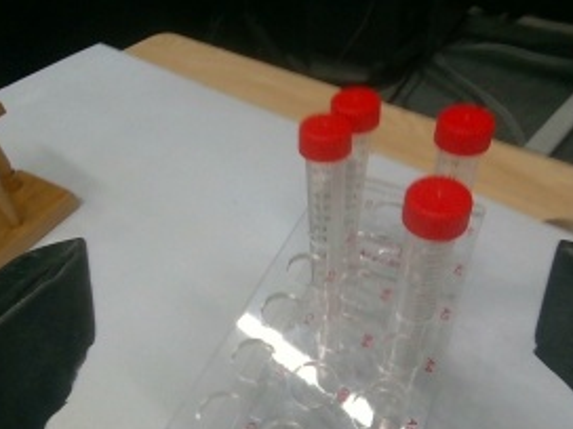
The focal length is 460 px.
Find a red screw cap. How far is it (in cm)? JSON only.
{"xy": [325, 131], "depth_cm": 17.4}
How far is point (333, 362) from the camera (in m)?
0.172
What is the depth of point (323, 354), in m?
0.175
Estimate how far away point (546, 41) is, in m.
1.725
